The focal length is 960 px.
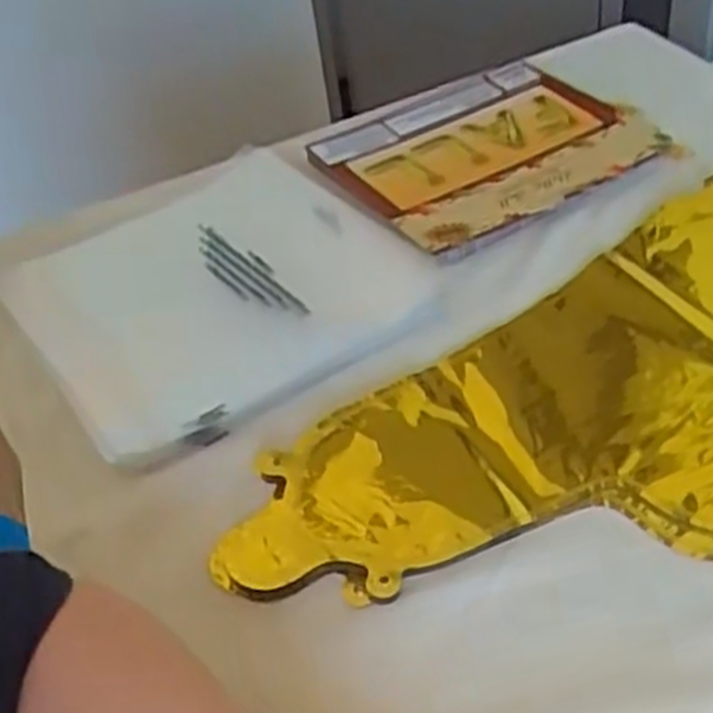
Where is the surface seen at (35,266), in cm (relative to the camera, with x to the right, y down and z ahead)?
(-18.9, -5.1, 61.9)

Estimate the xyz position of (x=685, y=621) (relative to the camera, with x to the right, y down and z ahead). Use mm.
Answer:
(143, 115, 396)

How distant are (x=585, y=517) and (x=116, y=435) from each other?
0.239 meters

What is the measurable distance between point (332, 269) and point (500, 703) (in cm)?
30.4

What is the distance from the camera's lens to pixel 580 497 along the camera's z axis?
1.490 feet

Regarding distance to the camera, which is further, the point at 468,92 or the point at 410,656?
the point at 468,92

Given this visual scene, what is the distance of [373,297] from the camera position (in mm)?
585

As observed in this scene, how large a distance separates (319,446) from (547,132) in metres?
0.341

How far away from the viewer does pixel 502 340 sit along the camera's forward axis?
554mm

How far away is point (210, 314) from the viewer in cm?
57.8

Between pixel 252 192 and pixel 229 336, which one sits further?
pixel 252 192

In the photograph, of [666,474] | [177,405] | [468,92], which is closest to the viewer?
[666,474]

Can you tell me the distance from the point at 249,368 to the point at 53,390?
0.334 feet

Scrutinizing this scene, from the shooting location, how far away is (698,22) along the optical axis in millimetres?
1037

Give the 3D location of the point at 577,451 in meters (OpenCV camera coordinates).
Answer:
(0.115, 0.049, 0.492)

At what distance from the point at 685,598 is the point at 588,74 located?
0.573 m

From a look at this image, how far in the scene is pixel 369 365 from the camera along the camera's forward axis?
1.791 feet

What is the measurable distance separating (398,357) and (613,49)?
44.7cm

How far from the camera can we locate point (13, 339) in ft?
1.878

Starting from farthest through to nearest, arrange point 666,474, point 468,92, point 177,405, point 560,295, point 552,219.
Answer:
point 468,92 → point 552,219 → point 560,295 → point 177,405 → point 666,474

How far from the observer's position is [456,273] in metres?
0.598

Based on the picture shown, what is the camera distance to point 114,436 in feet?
1.661

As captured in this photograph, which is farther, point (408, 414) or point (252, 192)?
point (252, 192)
